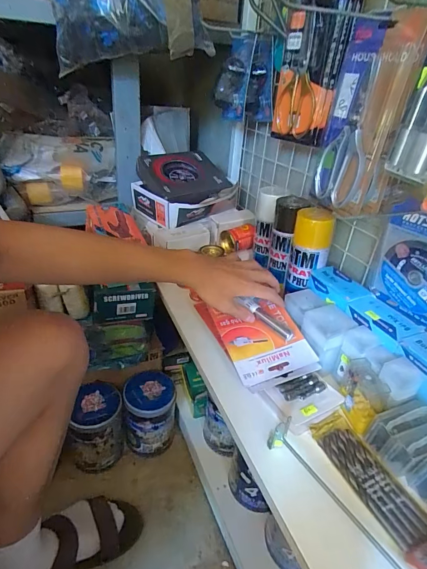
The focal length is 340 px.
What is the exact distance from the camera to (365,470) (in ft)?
1.39

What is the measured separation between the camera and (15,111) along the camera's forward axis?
3.448 feet

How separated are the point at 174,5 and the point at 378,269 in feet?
2.01

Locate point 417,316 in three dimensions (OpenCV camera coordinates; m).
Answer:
(0.293, 0.045, 0.507)

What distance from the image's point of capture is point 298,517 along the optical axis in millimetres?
385

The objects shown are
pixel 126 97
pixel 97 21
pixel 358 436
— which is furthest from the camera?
pixel 126 97

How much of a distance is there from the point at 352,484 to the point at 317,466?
4.1 centimetres

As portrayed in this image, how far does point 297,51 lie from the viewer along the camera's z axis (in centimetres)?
60.8

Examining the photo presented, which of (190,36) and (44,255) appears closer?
(44,255)

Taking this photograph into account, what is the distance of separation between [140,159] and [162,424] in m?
0.63

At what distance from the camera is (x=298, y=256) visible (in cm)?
61.3

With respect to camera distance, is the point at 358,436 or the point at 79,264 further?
the point at 358,436

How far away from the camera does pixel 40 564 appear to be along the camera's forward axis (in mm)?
530

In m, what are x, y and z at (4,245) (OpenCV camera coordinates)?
(-0.207, -0.039, 0.326)

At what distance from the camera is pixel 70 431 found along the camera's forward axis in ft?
2.23

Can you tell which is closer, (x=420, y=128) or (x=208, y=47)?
(x=420, y=128)

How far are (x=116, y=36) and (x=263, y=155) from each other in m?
0.40

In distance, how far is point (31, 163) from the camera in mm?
845

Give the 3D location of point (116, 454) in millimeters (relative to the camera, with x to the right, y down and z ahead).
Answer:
(-217, 377, 761)

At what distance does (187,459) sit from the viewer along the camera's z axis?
806 mm

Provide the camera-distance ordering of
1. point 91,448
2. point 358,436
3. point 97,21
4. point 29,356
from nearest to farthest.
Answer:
point 29,356 → point 358,436 → point 97,21 → point 91,448

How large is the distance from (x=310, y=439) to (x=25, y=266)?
0.41 m

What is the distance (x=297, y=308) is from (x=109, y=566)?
1.887 feet
